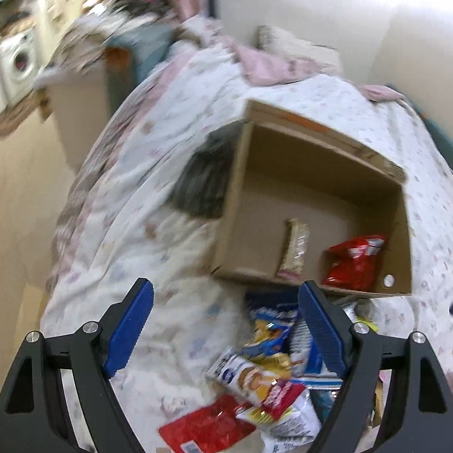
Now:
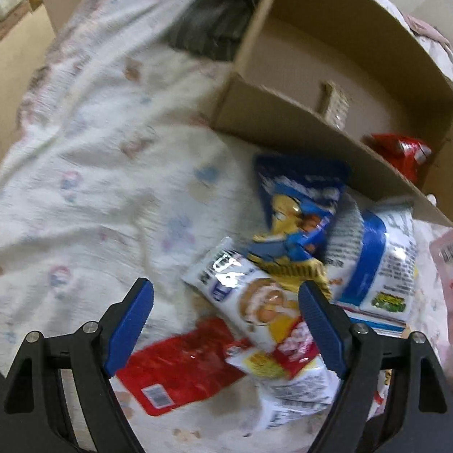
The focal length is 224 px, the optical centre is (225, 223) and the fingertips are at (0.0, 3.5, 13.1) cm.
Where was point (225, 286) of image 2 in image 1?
[229, 374]
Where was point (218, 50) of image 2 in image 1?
[209, 209]
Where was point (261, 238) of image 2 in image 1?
[248, 345]
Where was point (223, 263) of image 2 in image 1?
[227, 361]
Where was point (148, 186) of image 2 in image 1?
[176, 320]
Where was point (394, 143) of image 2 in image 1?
[346, 251]
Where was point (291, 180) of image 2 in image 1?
[267, 308]
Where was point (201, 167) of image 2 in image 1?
[209, 306]
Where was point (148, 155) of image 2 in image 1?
[174, 301]
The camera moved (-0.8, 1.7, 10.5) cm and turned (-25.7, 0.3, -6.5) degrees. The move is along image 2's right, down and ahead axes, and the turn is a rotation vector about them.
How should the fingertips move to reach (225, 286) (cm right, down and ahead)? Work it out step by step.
In image 1: (229, 374)
Lens distortion: too large to triangulate
Depth by eye ≈ 12.9 cm
Right of the camera = (x - centre x) · depth / focal length = (225 - 225) · 12.9 / 224 = 0.0 cm
Down from the camera = (y - centre y) · depth / focal length = (286 - 223) · 12.9 / 224 = 3.6 cm
From the fingertips = (right, down, depth) - fingertips = (0.0, 3.6, 12.9) - (0.0, 3.5, 13.1) = (0.0, 0.1, -0.2) cm
Would closing now pinch that exact spot? yes
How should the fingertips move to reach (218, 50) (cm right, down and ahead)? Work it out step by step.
In image 1: (209, 209)
Lens distortion: too large to triangulate
Depth by eye ≈ 17.9 cm
Right of the camera ≈ -0.7 cm
Down from the camera ≈ -17.8 cm
From the fingertips = (right, down, depth) - fingertips = (-0.7, -17.8, 17.9) - (0.0, 3.5, 13.1) = (-0.7, -21.3, 4.8) cm
Would closing now pinch that exact spot? no
